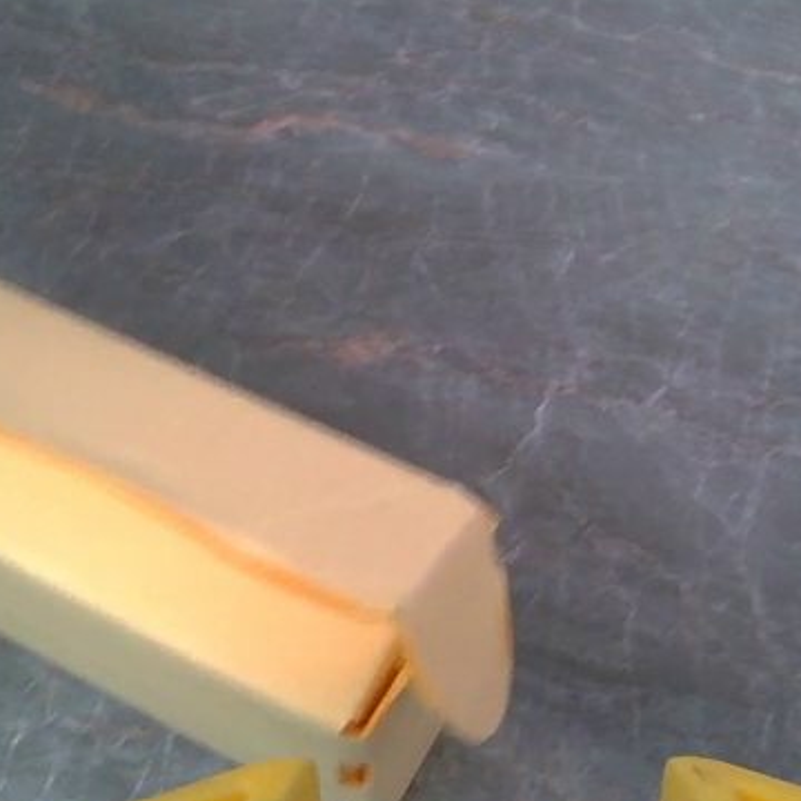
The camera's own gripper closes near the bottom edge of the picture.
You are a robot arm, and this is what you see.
[INFO] the paper box seen at <103, 523> lateral displacement from the jaws: Left: 5.8 centimetres
[INFO] camera-to-paper box seen at <103, 523> distance: 12.9 centimetres
[INFO] the paper box seen at <103, 523> vertical displacement from TCP boresight, wrist camera: Up: 0.9 centimetres
